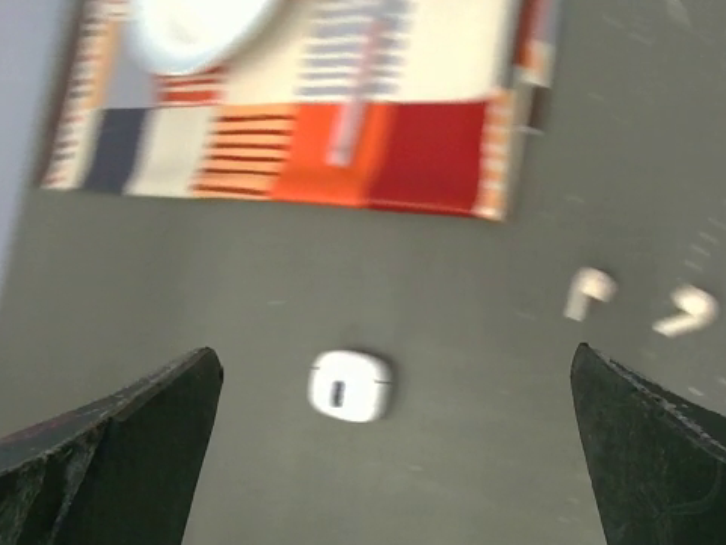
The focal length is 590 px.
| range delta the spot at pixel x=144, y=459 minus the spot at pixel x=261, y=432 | -34.5 centimeters |
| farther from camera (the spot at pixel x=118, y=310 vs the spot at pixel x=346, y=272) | the spot at pixel x=118, y=310 |
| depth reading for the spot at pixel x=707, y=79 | 32.3 centimeters |
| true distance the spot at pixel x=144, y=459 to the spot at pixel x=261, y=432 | 35.8 centimeters |
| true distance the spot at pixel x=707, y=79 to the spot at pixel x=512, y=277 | 16.0 centimeters |
